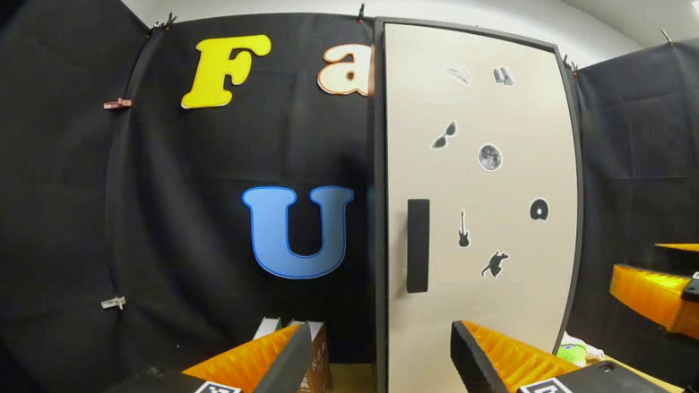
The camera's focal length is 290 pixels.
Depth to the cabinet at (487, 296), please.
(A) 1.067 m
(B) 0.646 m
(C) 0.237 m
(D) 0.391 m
(D) 0.391 m
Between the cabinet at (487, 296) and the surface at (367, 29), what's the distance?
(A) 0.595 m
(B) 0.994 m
(B) 0.994 m
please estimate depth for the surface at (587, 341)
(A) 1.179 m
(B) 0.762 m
(B) 0.762 m
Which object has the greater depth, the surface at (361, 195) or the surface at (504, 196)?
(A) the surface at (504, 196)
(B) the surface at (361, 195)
(B) the surface at (361, 195)
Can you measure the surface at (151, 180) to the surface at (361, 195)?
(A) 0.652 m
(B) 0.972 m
(A) 0.652 m
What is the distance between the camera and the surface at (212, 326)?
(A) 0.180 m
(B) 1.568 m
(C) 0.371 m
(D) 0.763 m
(D) 0.763 m
